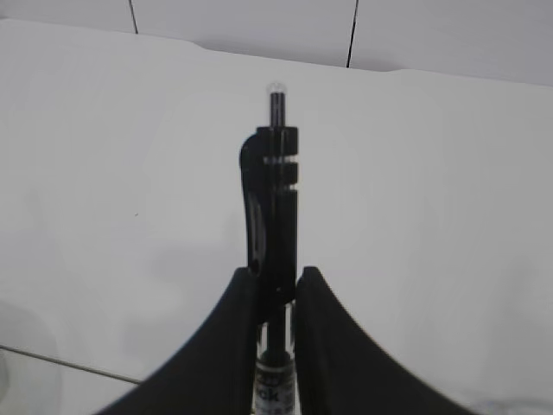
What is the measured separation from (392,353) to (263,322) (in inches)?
11.15

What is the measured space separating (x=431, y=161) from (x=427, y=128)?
7.4 centimetres

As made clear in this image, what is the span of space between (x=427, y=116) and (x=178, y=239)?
397 mm

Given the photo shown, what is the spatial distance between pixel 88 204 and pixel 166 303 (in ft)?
0.543

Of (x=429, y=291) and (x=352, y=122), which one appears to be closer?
(x=429, y=291)

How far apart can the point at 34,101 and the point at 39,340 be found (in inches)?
15.57

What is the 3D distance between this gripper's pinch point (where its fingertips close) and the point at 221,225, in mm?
341

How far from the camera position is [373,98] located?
0.646 m

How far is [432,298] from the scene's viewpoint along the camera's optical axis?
396mm

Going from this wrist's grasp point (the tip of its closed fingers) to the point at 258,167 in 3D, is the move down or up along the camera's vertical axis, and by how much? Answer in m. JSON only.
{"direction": "up", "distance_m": 0.032}

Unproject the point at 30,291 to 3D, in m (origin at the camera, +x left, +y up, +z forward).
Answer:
(0.229, -0.093, 0.395)

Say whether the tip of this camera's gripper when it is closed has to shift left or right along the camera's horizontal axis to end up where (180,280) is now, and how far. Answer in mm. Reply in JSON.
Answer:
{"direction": "left", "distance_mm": 92}

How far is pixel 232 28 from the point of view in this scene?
73.7cm

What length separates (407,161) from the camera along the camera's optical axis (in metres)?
0.541

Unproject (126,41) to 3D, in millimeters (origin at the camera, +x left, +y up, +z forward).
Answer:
(272, 269, 768)

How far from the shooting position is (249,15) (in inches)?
28.02

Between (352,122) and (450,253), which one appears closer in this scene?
(450,253)

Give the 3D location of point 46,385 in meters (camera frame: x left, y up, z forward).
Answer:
(0.182, -0.152, 0.335)

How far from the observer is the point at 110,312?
0.381 metres

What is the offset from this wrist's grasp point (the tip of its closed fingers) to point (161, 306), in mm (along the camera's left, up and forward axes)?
(105, -79, 265)

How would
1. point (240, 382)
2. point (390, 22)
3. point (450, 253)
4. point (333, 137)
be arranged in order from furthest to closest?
1. point (390, 22)
2. point (333, 137)
3. point (450, 253)
4. point (240, 382)

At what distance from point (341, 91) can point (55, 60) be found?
47.7cm

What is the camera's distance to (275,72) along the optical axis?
701 mm

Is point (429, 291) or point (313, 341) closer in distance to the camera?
point (313, 341)

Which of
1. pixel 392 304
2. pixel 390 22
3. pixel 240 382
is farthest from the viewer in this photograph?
pixel 390 22

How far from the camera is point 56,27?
31.62 inches

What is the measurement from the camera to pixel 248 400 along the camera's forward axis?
87 mm
